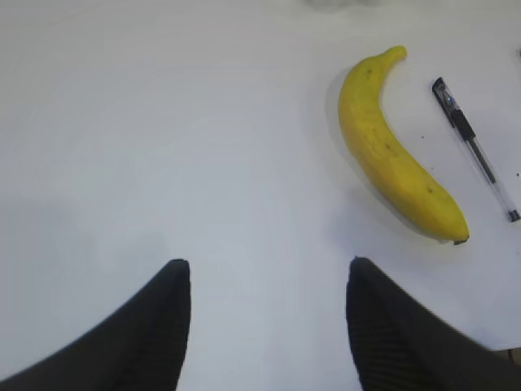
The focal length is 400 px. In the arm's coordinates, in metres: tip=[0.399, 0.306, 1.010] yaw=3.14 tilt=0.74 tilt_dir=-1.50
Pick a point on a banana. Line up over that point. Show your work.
Banana: pixel (398, 154)
Where the gripper would land: (284, 320)
Error right in the picture ~ 0.100 m
Error up in the picture ~ 0.133 m
Picture right, in the arm's axes = (cos(yaw), sin(yaw)) = (cos(3.14), sin(3.14)) = (-1.000, 0.002)
Picture up, in the arm's axes = (-sin(yaw), cos(yaw)) = (-0.002, -1.000)
Move = error right * picture right + error up * picture up = 0.100 * (-1.000, 0.002) + 0.133 * (-0.002, -1.000) = (-0.100, -0.133) m
New position = tip + move = (0.399, 0.306) + (-0.100, -0.133) = (0.299, 0.173) m
Distance to move = sqrt((-0.100)**2 + (-0.133)**2) = 0.166 m
Lined up to begin with (within 0.02 m)? 0.166 >= 0.02, so no
